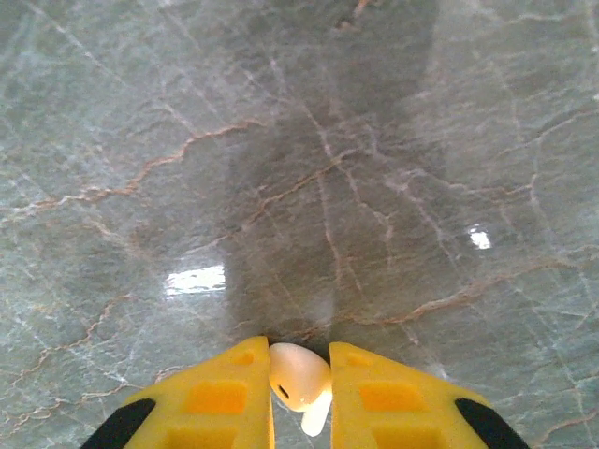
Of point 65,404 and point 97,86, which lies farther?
point 65,404

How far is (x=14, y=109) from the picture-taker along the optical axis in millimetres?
71

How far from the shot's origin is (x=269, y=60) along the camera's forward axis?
0.208 ft

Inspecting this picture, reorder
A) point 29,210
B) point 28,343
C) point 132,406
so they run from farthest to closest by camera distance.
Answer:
point 28,343 > point 29,210 > point 132,406

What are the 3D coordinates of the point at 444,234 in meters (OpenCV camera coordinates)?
(0.029, 0.003, 0.075)

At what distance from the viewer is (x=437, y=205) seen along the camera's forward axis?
73mm

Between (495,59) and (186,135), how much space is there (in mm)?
56

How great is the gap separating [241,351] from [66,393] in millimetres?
68

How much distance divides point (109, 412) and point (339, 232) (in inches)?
3.78

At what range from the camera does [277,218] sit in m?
0.077

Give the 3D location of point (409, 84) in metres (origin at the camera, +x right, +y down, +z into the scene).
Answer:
(0.018, -0.024, 0.063)

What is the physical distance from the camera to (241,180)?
0.074 meters

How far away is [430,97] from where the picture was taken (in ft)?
0.210

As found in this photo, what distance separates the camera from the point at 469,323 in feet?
0.279

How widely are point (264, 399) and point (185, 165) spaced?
47 mm

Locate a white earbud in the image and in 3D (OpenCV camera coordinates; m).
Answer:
[298, 376], at (-0.001, 0.037, 0.088)

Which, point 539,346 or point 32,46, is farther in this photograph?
point 539,346

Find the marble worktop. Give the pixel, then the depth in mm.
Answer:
(281, 141), 70 mm

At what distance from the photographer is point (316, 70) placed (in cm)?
6.3
